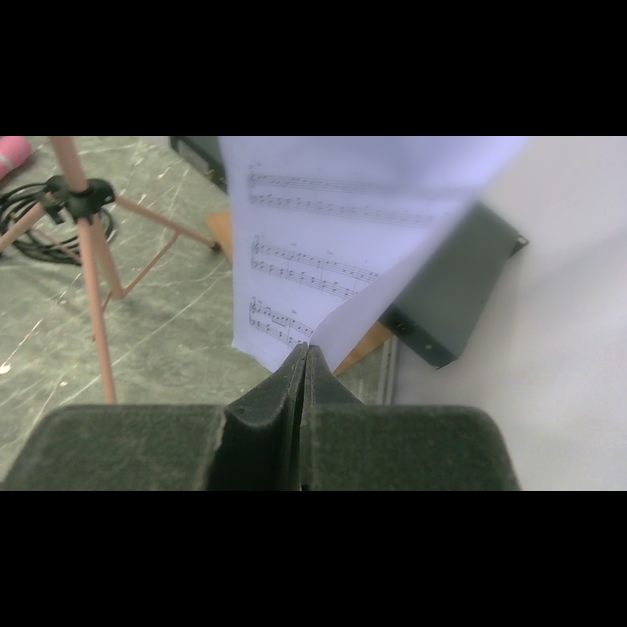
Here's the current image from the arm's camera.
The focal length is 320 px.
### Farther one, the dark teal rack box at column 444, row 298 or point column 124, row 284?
Point column 124, row 284.

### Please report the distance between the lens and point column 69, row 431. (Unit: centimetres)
3.2cm.

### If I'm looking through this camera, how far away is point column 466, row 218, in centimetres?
47.4cm.

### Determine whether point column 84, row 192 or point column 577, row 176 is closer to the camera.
Point column 84, row 192.

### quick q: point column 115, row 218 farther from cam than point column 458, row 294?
Yes.

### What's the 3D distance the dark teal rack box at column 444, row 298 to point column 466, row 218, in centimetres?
17.0cm.

